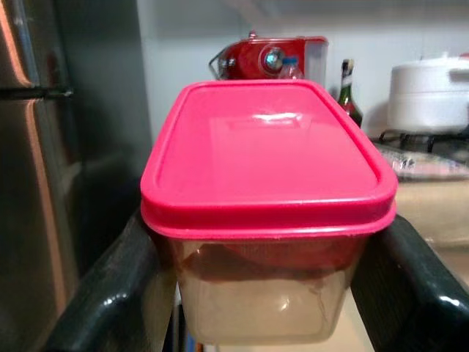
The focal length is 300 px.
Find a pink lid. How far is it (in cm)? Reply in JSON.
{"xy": [254, 159], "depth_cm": 7.9}
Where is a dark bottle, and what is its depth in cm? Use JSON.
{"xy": [344, 100], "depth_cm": 82.1}
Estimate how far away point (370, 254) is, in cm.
7.4
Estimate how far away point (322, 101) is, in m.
0.111
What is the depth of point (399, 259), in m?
0.062
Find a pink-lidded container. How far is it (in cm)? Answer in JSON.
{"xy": [267, 191], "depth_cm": 6.5}
